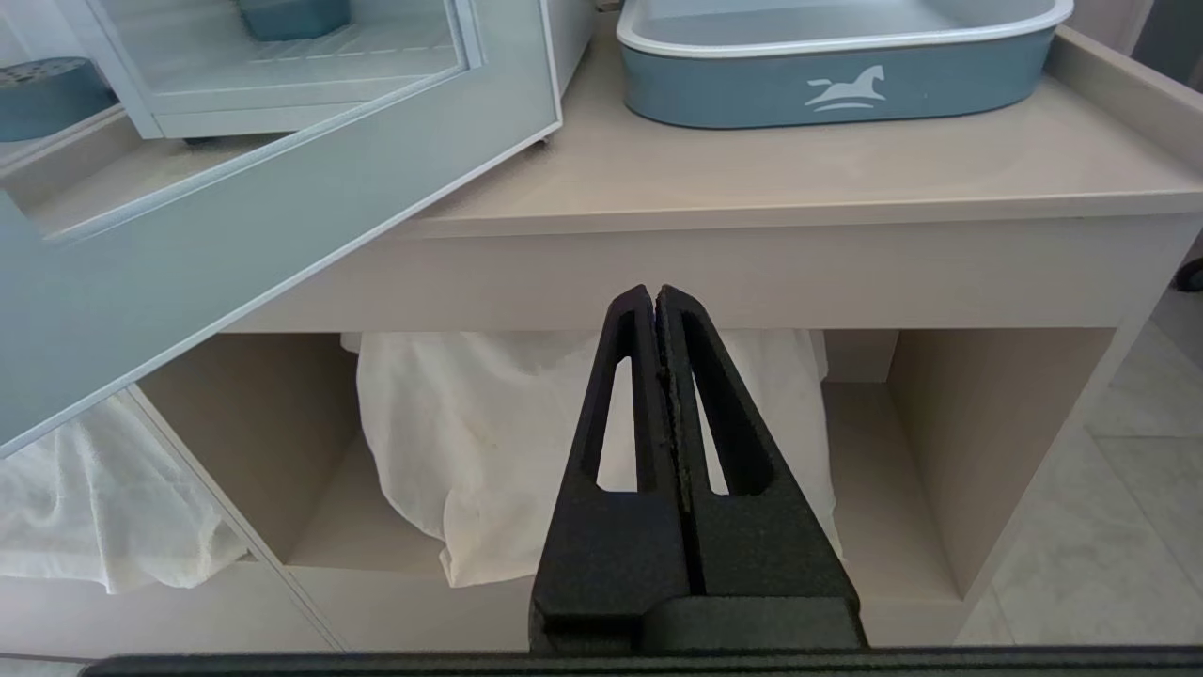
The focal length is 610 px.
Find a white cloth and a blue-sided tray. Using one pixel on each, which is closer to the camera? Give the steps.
White cloth: at (527, 452), depth: about 68.1 cm
Blue-sided tray: at (835, 55), depth: about 42.5 cm
Compare the depths: 42.5 < 68.1
Answer: blue-sided tray
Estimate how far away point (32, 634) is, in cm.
102.7
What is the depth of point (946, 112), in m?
0.445
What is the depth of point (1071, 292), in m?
0.404
